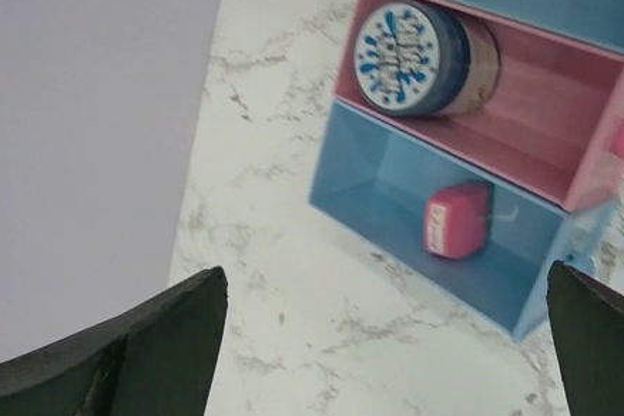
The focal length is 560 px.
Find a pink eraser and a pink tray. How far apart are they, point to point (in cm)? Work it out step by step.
Pink eraser: at (458, 208), depth ≈ 33.2 cm
Pink tray: at (559, 130), depth ≈ 33.8 cm
Difference in the image plane ≈ 7.8 cm
Depth difference = 33.8 - 33.2 = 0.6 cm
Distance = sqrt(difference in the image plane^2 + depth difference^2) = sqrt(7.8^2 + 0.6^2) = 7.8 cm
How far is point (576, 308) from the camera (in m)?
0.127
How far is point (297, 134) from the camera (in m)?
0.473
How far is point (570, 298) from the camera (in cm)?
13.0
